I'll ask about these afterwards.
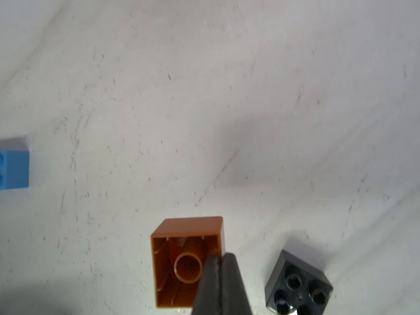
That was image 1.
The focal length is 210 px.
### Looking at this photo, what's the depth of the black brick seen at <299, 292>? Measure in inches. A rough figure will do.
5

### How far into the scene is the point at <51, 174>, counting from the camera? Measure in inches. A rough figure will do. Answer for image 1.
8

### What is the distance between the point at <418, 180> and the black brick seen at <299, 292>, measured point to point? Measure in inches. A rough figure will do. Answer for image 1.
4

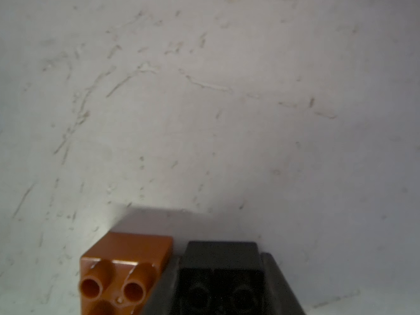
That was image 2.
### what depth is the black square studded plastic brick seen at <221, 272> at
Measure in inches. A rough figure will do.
3

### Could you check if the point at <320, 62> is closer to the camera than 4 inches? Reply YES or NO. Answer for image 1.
NO

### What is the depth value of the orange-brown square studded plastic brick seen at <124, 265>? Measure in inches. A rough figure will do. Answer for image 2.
3

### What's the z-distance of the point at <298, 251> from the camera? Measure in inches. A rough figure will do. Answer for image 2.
4

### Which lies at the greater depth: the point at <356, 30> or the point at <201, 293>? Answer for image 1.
point at <356, 30>

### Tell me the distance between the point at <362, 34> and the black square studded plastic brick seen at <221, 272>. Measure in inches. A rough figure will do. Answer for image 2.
4

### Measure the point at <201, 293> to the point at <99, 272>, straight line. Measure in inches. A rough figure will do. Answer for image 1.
6

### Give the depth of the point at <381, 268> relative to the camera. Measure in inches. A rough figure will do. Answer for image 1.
6

